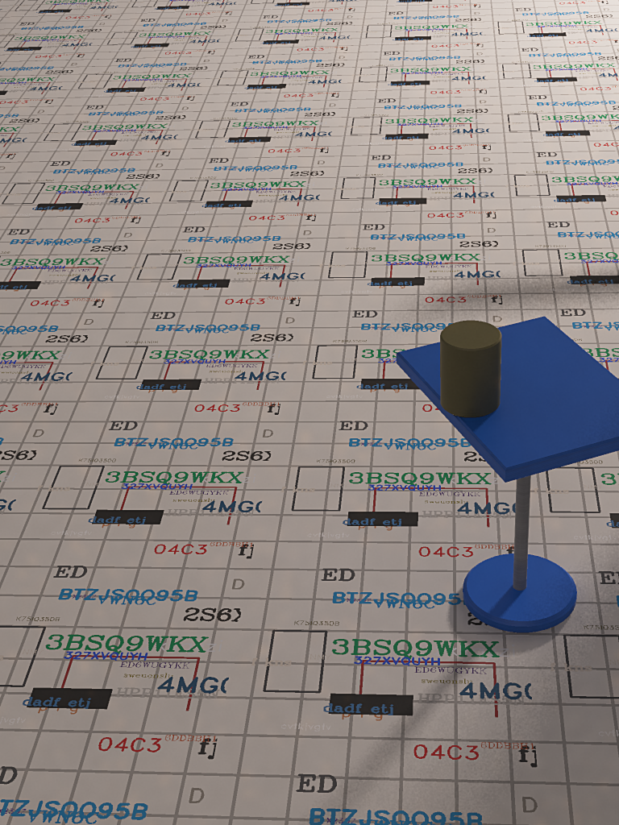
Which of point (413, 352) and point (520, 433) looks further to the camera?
point (413, 352)

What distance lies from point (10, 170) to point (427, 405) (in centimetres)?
57.1

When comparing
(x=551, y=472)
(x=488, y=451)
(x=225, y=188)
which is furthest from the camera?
(x=225, y=188)

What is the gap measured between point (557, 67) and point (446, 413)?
89.8cm

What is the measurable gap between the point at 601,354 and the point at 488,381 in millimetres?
334

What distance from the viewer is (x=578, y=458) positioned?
61.8 cm

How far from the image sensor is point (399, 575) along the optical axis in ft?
2.479

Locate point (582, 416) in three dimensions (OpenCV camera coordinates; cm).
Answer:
(12.7, 0.2, 63.8)

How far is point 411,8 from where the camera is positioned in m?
1.659

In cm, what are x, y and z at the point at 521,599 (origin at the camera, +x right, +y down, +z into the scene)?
(11.1, 9.8, 72.1)

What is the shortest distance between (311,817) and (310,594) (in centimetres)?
15.5

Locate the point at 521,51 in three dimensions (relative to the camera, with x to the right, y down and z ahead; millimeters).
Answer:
(232, -393, 1499)

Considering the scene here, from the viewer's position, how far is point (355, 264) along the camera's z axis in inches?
42.60

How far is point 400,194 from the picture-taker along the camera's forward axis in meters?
1.192

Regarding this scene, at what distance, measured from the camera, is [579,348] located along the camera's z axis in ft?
2.266

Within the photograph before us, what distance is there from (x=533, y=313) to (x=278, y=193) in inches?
12.06

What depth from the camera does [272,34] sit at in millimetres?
1601

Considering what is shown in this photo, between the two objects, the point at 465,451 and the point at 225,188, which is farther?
the point at 225,188

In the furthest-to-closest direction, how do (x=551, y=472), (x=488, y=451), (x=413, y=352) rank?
(x=551, y=472) > (x=413, y=352) > (x=488, y=451)

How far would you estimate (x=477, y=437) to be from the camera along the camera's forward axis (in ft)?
2.060

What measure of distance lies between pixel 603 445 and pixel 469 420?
0.205 ft

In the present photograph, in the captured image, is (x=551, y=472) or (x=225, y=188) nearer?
(x=551, y=472)

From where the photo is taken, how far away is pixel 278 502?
0.819 meters
